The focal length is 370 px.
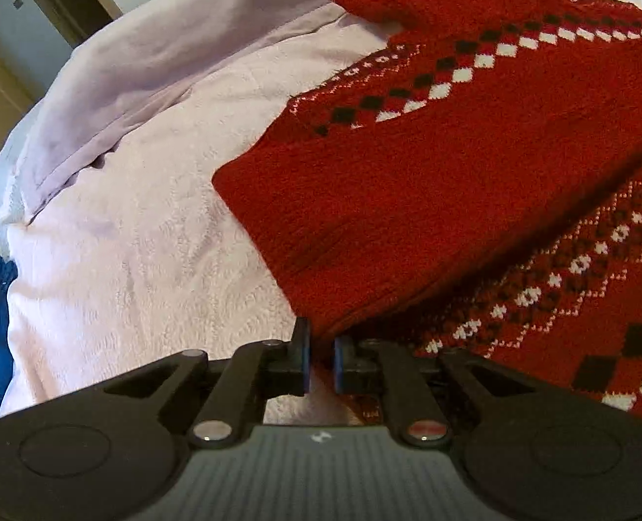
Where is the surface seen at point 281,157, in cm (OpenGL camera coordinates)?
(-2.4, 6.2, -21.4)

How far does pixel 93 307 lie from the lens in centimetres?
22.2

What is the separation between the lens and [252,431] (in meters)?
0.06

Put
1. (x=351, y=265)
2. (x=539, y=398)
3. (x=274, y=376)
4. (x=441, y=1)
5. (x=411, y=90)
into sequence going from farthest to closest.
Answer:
(x=441, y=1) > (x=411, y=90) > (x=351, y=265) > (x=274, y=376) > (x=539, y=398)

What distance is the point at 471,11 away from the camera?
236mm

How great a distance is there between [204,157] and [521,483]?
0.27 m

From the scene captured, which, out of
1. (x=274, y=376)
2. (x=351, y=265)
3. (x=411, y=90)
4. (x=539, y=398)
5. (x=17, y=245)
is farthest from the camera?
(x=17, y=245)

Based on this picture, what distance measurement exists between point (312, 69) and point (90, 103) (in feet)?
0.87

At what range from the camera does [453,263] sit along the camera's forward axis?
0.482 feet

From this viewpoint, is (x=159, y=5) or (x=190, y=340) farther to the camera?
(x=159, y=5)

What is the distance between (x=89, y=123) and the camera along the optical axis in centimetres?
33.8

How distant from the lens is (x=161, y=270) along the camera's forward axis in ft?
0.71

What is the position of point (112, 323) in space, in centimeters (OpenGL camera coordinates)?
(-13.3, -4.2, -20.7)

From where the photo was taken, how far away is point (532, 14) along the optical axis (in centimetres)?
21.4

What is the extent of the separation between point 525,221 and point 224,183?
176 mm

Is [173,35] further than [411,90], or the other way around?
[173,35]

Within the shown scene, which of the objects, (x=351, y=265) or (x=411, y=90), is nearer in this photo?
(x=351, y=265)

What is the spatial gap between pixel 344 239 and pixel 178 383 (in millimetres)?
109

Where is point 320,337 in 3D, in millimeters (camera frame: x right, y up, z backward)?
(0, -30, -143)

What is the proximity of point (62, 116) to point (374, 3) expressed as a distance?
1.208 ft

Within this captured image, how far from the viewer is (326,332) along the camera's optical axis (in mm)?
143

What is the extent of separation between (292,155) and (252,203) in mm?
38

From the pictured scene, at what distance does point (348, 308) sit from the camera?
14.8 cm
